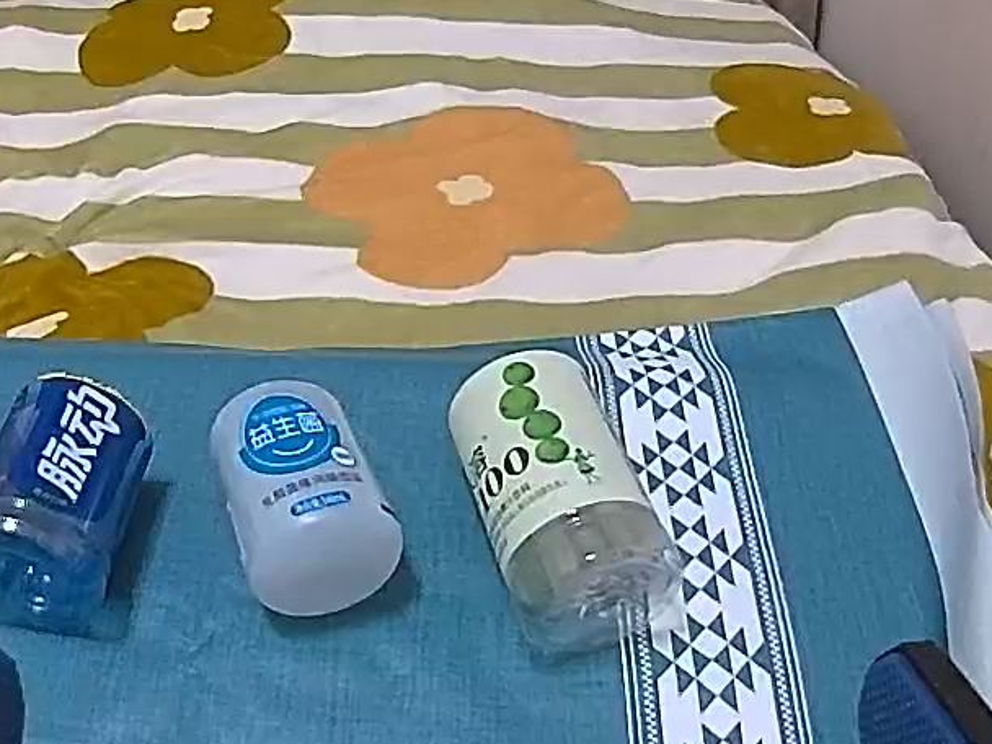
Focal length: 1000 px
**What would you say the width of the white cup at (302, 500) is?**
5.5 cm

**What is the distance between the white cup at (302, 500) and the green cup at (560, 504), measured point to point?**
9.2 cm

**Measure the white cup at (302, 500) for me, longest side.**
9.4 cm

